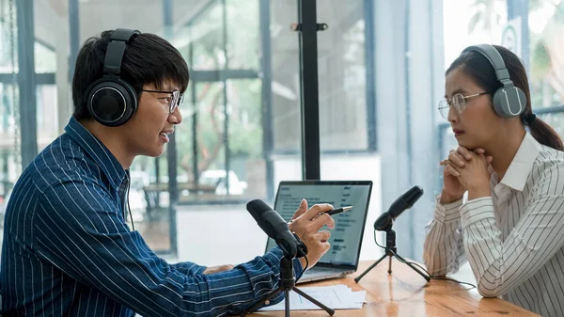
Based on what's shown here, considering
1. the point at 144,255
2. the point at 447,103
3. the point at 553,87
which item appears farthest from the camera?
the point at 553,87

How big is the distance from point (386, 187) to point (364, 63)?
610 mm

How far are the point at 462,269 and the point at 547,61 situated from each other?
86 centimetres

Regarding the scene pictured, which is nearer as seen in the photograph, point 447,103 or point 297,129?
point 447,103

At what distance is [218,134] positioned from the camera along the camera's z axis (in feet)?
8.71

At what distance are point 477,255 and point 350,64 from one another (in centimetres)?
151

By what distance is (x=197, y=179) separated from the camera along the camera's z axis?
264cm

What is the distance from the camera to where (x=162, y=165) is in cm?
263

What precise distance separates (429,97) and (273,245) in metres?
1.16

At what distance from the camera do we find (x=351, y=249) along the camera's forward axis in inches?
71.0

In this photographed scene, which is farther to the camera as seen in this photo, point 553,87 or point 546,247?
point 553,87

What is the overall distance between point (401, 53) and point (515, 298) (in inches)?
56.4

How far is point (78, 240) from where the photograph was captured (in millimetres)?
1053

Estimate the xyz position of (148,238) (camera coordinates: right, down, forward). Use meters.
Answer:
(-0.61, 0.37, 2.67)

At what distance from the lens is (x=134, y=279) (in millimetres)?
1066

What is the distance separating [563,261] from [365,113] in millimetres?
1375

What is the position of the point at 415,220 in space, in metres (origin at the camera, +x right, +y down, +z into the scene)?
(0.63, 0.29, 2.75)

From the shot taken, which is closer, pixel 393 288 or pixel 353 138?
pixel 393 288

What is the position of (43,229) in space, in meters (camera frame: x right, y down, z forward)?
(-0.44, 0.13, 1.07)

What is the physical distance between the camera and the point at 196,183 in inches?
104

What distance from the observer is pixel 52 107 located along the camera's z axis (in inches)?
101

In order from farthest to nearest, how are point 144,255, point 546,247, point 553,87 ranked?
point 553,87 → point 546,247 → point 144,255

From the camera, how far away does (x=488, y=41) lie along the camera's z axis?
246cm
